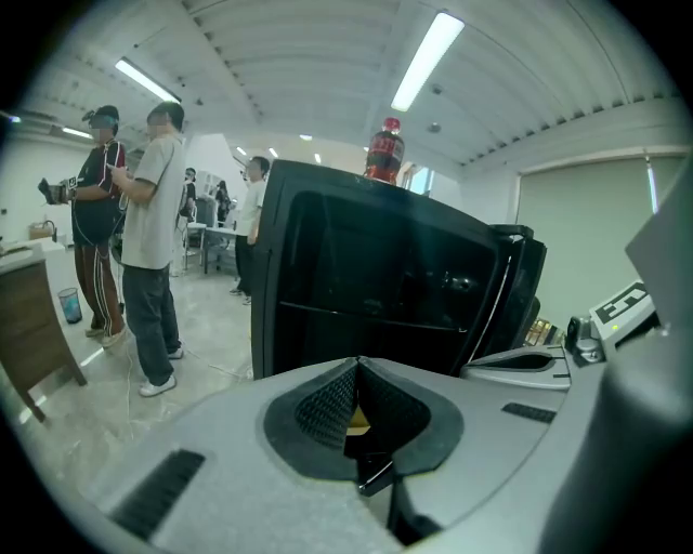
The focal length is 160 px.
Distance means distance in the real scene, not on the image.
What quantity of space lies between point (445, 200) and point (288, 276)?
11.627 feet

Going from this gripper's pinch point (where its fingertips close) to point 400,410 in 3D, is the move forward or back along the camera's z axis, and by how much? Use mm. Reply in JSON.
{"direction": "back", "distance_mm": 46}

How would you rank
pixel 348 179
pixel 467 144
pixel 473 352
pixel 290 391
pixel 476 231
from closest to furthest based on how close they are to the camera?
pixel 290 391
pixel 348 179
pixel 476 231
pixel 473 352
pixel 467 144

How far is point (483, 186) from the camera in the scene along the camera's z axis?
6.363 feet

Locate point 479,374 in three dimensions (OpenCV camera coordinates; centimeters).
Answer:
(12.2, 9.4, 11.8)

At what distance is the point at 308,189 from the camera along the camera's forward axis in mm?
169

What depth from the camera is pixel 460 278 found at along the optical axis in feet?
0.839

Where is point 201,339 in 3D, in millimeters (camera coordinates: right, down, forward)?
(-1172, 496, 986)

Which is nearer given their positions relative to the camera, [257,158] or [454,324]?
[454,324]

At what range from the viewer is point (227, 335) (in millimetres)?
1133

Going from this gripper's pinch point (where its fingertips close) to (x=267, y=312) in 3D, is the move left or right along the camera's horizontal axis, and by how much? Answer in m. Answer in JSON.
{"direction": "left", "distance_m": 0.117}

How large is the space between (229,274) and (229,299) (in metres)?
0.870

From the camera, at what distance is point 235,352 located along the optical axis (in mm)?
1007

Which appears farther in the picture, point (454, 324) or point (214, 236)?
point (214, 236)

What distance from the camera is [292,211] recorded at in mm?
178

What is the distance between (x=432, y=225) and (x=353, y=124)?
2953 millimetres

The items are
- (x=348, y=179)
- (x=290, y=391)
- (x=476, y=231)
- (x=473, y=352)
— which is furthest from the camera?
(x=473, y=352)

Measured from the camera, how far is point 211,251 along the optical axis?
7.411 ft

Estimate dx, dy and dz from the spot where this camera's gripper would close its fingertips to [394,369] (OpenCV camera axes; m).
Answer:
(0.018, 0.001, -0.023)

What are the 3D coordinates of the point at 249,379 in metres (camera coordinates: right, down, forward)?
(-0.638, 0.652, 0.843)

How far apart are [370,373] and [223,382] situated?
1180mm

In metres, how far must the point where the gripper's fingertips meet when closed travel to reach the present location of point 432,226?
0.174

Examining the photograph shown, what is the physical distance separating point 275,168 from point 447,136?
2.914 metres

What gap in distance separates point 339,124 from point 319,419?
10.306ft

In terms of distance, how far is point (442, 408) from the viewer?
4.7 centimetres

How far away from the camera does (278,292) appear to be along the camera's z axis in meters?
0.199

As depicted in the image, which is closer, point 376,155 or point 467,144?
point 376,155
